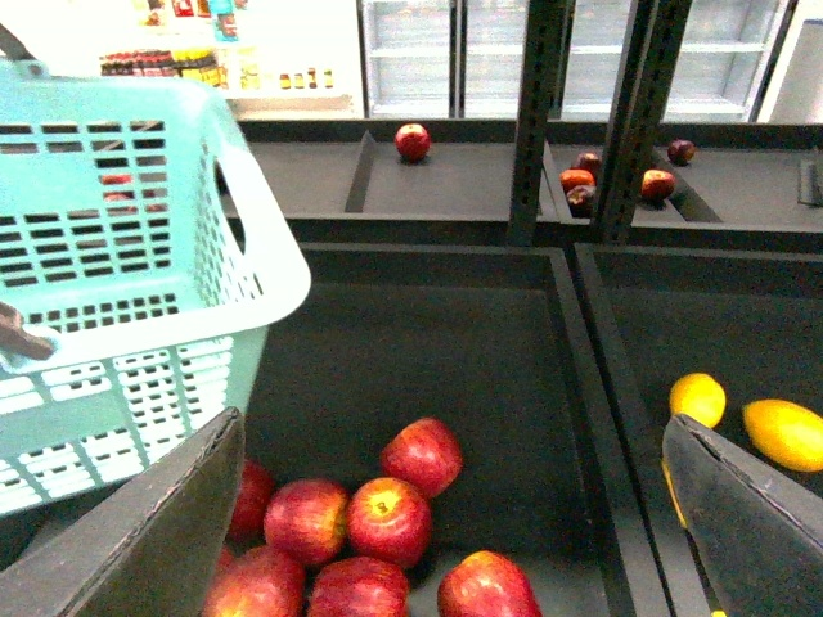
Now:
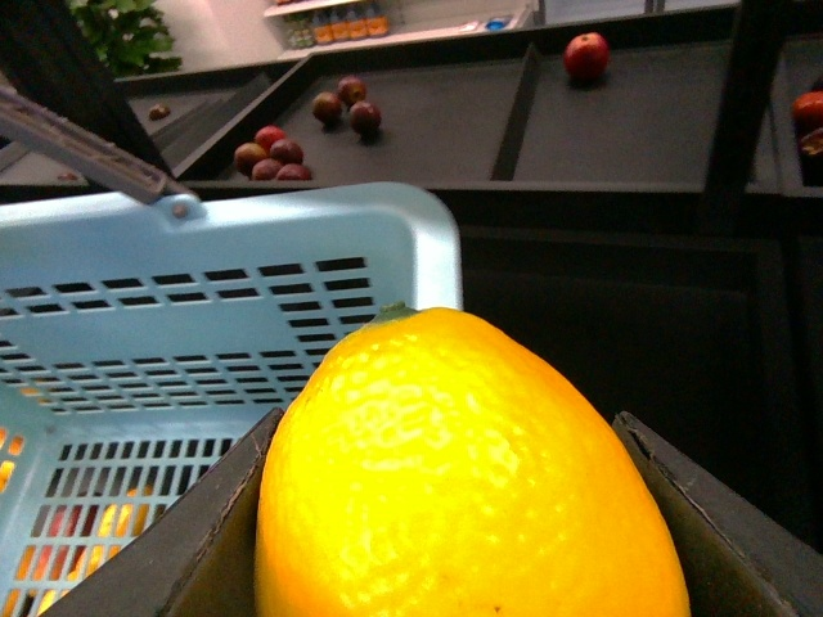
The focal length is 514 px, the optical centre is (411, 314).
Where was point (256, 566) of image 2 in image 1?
on the gripper
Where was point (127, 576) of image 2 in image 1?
on the gripper
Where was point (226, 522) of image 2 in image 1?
on the gripper
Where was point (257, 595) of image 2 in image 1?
on the gripper
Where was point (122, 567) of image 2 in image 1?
on the gripper
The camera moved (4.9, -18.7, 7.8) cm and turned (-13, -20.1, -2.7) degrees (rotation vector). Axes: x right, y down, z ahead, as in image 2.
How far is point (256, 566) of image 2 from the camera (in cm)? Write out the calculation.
Same point in image 1: it moves with the camera, so can't triangulate
Depth ~ 7.2 cm
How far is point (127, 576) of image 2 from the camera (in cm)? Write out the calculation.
Same point in image 1: it moves with the camera, so can't triangulate
Depth ~ 6.0 cm
